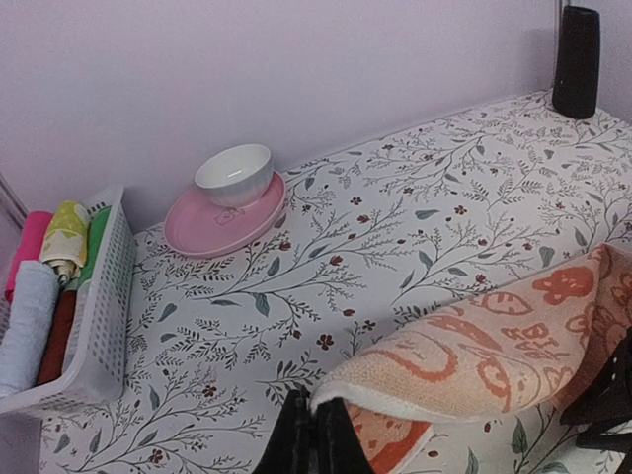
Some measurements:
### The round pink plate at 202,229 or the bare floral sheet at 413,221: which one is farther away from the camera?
the round pink plate

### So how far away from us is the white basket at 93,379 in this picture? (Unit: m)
0.258 m

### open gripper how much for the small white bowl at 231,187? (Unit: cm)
10.2 cm

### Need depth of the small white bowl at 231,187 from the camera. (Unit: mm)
439 mm

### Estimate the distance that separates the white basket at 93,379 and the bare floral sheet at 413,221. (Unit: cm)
40.0 cm

